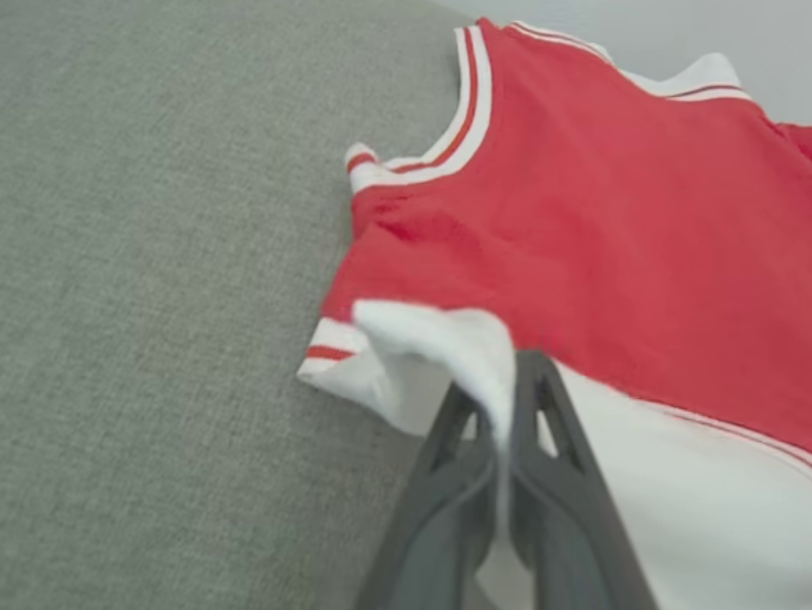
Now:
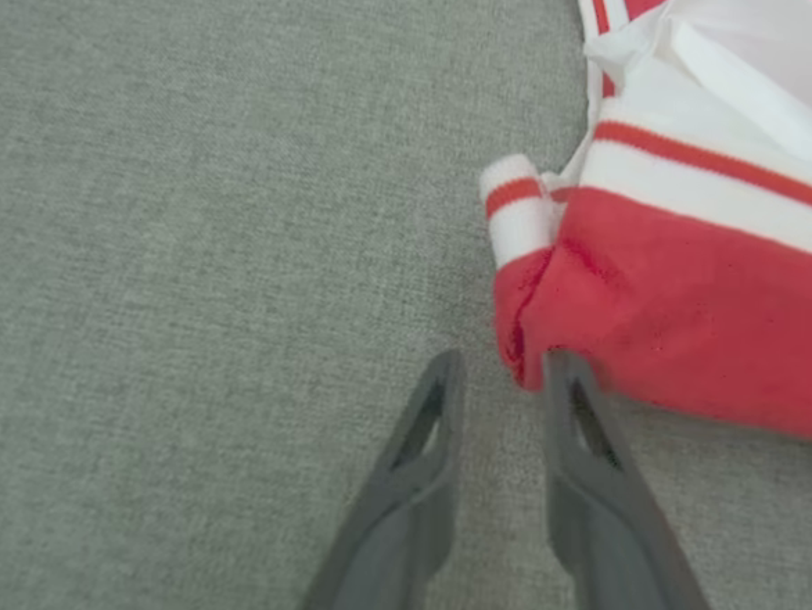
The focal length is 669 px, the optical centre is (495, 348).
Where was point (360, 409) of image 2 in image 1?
[175, 530]
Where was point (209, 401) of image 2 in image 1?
[36, 515]
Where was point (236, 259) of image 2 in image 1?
[85, 385]
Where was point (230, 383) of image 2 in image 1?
[58, 499]
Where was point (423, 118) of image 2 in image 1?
[284, 266]
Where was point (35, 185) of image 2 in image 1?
out of view
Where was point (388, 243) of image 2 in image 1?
[229, 378]
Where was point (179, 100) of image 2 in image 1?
[61, 234]
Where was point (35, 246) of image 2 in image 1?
out of view
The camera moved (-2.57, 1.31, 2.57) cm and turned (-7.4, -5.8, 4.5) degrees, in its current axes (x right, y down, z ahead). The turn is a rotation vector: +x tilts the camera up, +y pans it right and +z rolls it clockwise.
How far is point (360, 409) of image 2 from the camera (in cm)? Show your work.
Match in image 1: (175, 530)
Lens distortion: small
Without the rotation = (175, 530) rotated by (7.4, 5.8, -4.5) degrees = (273, 455)
Disparity in x = 273 - 360 = -87 px
Pixels from centre = 273 - 495 = -222 px
Depth = (focal length * move right - pixels from centre * move ahead) / disparity = (669 * (-2.57) - (-222) * 2.57) / (-87) = (-1719.33 - (-570.54)) / (-87) = -1148.79 / (-87) = 13.2 cm
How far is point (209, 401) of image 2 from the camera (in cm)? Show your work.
Match in image 1: (36, 515)
Lens distortion: too large to triangulate
Depth by eye: about 12.1 cm
